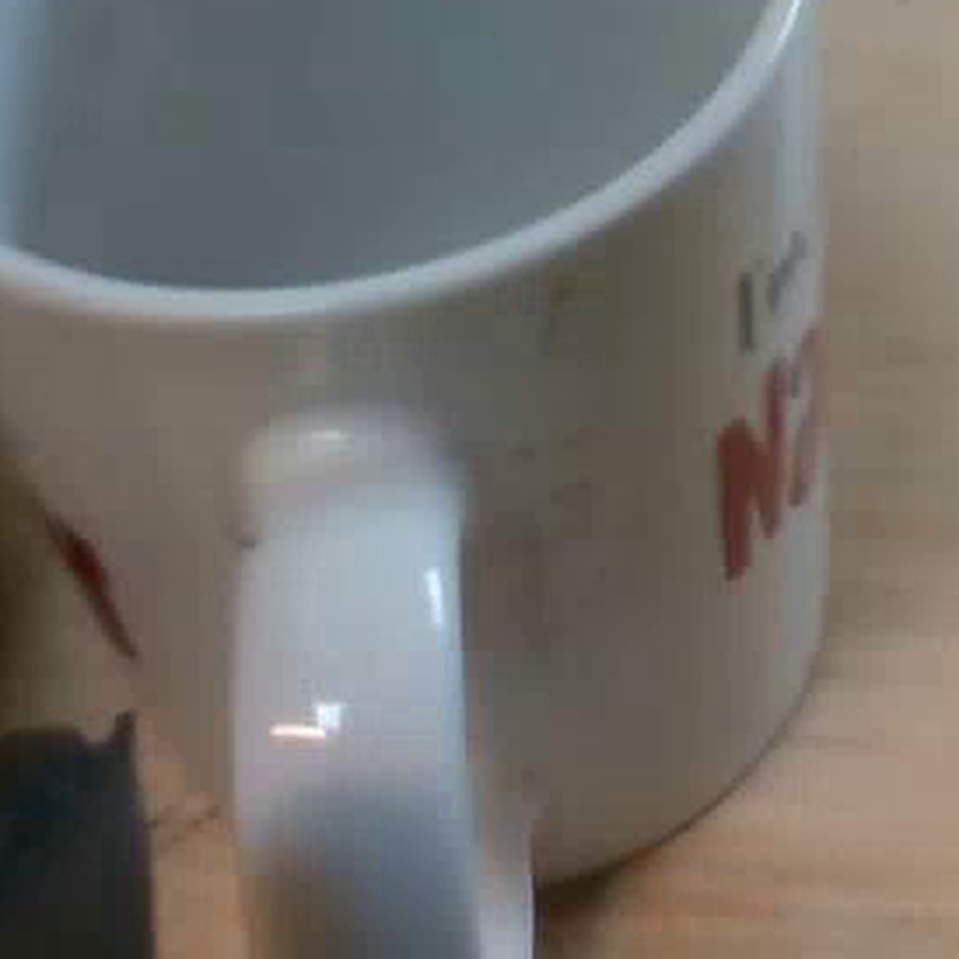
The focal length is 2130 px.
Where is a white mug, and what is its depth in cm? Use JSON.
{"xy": [313, 71], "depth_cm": 22.6}
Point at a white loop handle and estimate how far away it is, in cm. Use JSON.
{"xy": [383, 841], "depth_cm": 14.5}
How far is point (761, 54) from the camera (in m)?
0.163
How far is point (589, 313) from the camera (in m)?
0.160
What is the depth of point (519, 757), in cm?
19.8
